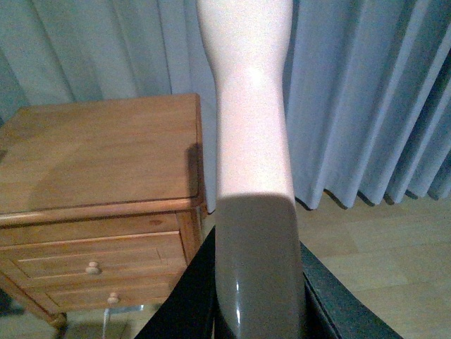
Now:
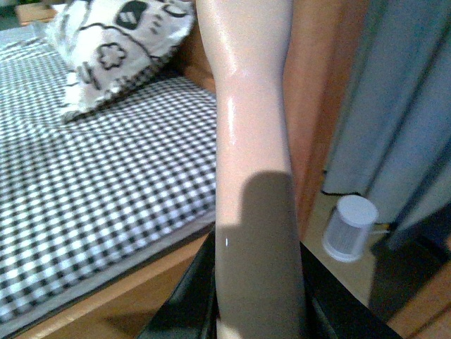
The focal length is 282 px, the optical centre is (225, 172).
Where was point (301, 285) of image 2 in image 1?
on the gripper
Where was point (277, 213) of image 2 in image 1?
moved
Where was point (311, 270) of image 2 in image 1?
on the gripper
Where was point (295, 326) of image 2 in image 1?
on the gripper
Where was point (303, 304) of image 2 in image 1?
on the gripper
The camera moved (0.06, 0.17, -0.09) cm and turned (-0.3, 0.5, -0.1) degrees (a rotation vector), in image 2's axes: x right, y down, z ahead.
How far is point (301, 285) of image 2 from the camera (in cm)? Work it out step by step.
Match in image 1: it moves with the camera, so can't triangulate
Estimated depth ≈ 7.5 cm
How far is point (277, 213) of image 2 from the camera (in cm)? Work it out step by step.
Match in image 1: it moved, so can't triangulate
Estimated depth ≈ 7.5 cm
